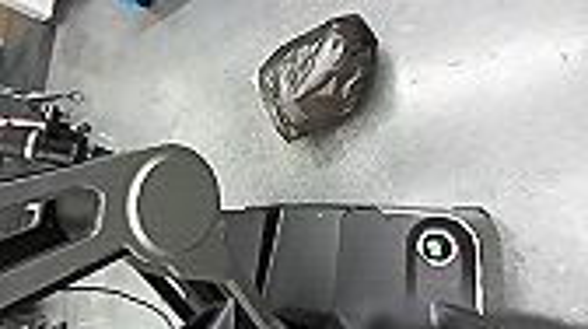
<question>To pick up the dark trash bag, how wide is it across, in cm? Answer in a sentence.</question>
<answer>That'd be about 30.8 centimetres.</answer>
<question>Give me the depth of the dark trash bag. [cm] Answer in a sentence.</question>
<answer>It's about 80.5 centimetres away.</answer>
